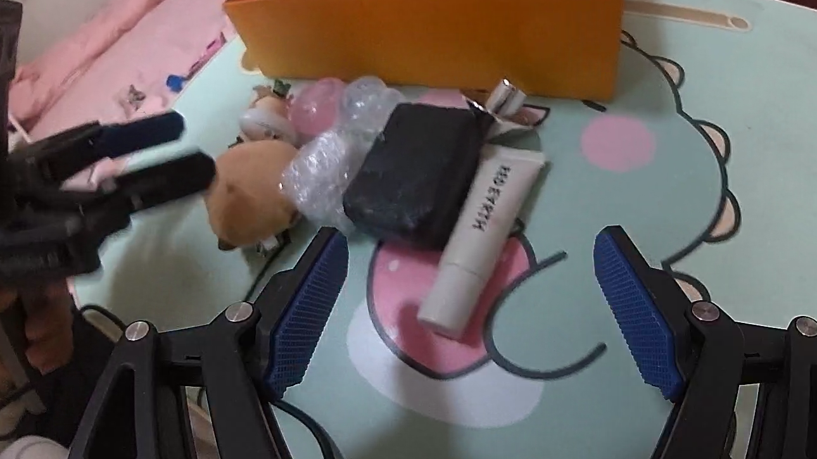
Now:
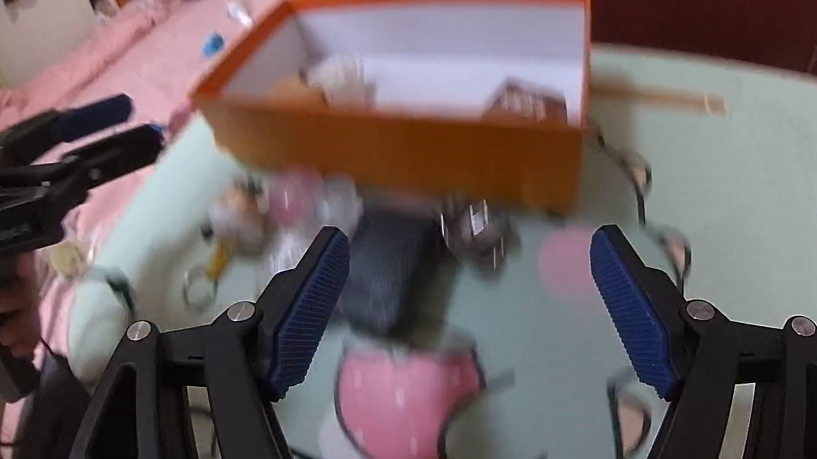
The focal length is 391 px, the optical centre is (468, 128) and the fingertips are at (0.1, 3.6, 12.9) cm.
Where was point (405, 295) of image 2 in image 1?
[439, 189]
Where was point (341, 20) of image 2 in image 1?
out of view
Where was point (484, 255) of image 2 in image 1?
[525, 137]
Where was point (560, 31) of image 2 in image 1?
out of view
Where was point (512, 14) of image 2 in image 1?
out of view
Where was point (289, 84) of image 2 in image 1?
out of view
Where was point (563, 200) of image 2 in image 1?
[601, 90]
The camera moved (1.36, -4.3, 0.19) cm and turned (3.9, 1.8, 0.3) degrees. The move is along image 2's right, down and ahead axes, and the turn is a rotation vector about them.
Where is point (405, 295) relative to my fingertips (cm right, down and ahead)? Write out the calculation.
In image 1: (439, 189)
Lens distortion: too large to triangulate
Depth: about 14.5 cm
Right of the camera: about -2.5 cm
Down from the camera: about 6.7 cm
Offset = (right, down, depth) - fingertips = (-2.5, 6.7, 14.5) - (0.1, 3.6, 12.9) = (-2.6, 3.1, 1.6) cm
Between the fingers? no
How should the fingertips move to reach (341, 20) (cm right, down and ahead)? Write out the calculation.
In image 1: out of view, so can't triangulate
Depth: about 29.6 cm
Right of the camera: about -10.3 cm
Down from the camera: about -8.7 cm
Offset = (right, down, depth) - fingertips = (-10.3, -8.7, 29.6) - (0.1, 3.6, 12.9) = (-10.4, -12.3, 16.7) cm
Between the fingers? no
